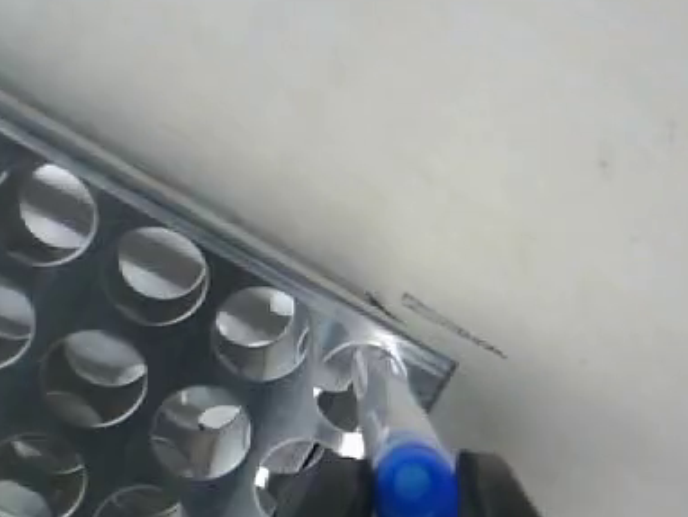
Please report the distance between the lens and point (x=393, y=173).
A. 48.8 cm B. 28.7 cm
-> B
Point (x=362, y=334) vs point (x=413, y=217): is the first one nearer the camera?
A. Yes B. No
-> A
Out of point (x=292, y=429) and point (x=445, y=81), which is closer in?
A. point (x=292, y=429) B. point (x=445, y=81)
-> A
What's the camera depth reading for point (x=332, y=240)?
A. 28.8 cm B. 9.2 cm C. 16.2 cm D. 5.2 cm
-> A
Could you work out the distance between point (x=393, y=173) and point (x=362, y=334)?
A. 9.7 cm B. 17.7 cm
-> A
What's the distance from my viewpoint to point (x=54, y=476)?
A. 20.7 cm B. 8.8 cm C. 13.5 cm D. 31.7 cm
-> A
